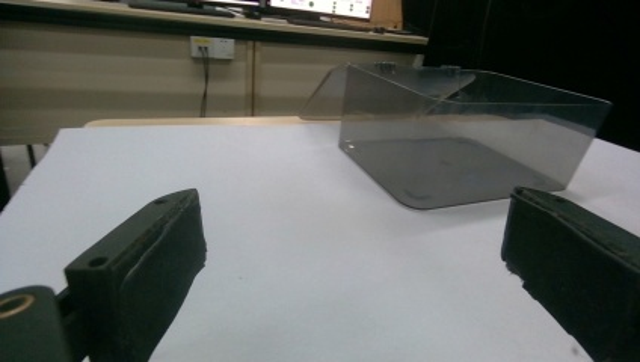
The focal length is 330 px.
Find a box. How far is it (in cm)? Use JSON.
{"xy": [467, 142], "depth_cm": 26.6}
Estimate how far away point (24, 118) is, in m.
1.20
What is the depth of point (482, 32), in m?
1.41
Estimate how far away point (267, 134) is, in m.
0.41
